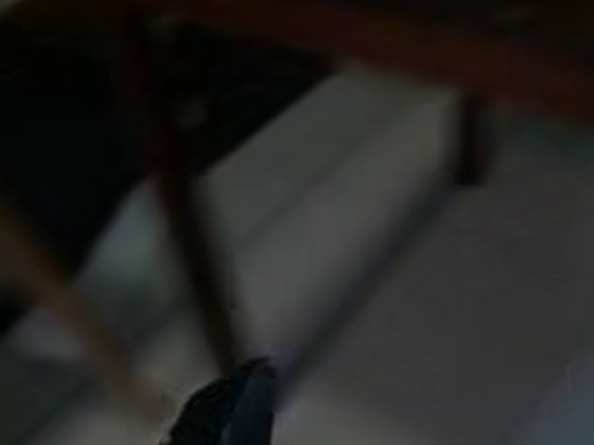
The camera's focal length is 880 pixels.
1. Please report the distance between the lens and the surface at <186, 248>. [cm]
93.3 cm
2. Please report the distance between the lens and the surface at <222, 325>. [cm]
99.6 cm
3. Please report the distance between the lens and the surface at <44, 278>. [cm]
97.5 cm
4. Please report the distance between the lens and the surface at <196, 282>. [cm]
95.7 cm
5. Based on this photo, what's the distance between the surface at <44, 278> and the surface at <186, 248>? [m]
0.167 m
